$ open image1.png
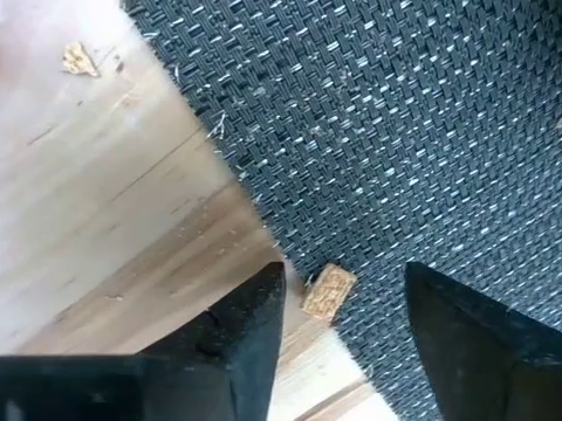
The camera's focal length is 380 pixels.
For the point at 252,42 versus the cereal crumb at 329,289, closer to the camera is the point at 252,42.
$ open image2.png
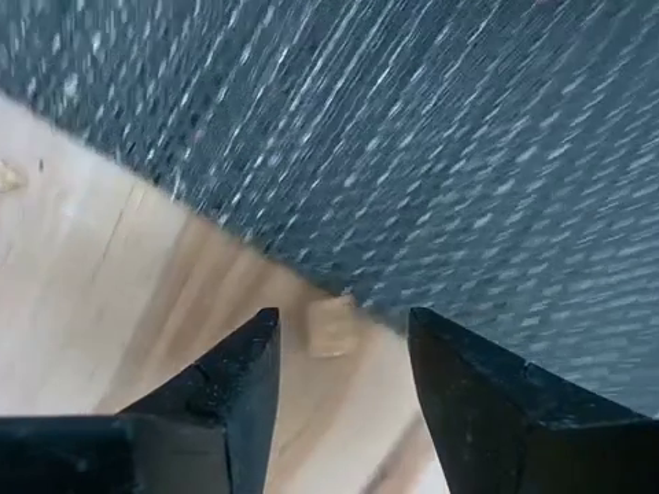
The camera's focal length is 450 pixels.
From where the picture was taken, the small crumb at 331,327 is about 133 mm away.
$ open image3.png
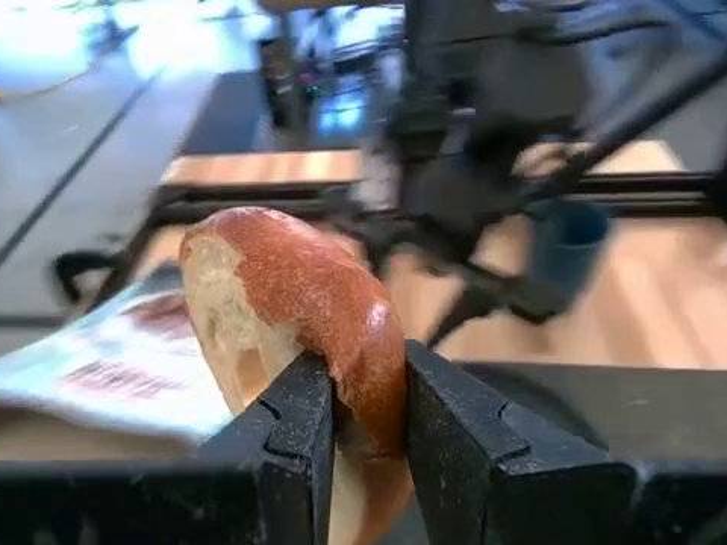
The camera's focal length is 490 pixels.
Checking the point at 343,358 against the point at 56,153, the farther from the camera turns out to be the point at 56,153.
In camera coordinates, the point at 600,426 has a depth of 434 mm.
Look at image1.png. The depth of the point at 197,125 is 104 mm.
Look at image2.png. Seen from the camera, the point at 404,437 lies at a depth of 146 mm.
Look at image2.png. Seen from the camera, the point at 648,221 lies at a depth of 143 mm.
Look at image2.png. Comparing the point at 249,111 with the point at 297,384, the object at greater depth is the point at 297,384.
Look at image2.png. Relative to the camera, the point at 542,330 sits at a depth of 144 mm.
